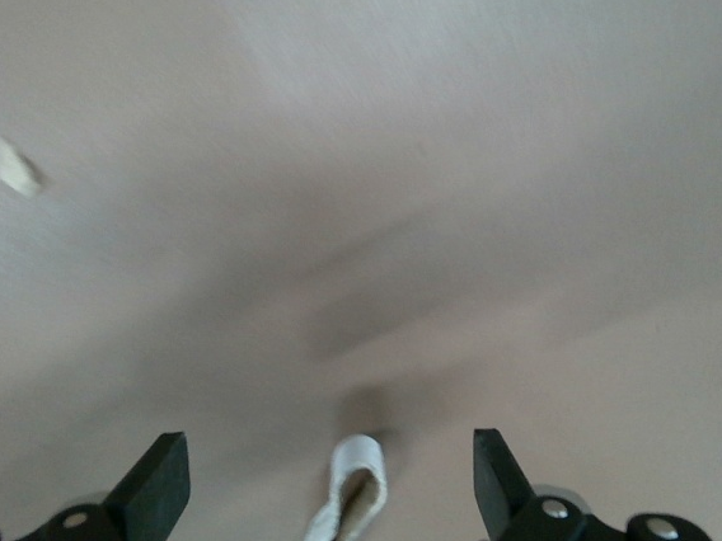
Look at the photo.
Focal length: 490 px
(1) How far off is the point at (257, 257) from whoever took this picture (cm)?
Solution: around 18.5 cm
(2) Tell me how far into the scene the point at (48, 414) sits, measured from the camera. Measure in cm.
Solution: around 20.6 cm
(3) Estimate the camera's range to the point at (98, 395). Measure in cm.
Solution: around 20.3 cm
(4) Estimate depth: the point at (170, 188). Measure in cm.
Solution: around 17.5 cm
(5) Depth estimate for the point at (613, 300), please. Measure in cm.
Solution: around 19.6 cm
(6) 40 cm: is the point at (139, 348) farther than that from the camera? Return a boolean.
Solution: false
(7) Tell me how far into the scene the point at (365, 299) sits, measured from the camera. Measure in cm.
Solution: around 19.3 cm
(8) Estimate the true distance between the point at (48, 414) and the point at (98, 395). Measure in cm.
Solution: around 2.4 cm
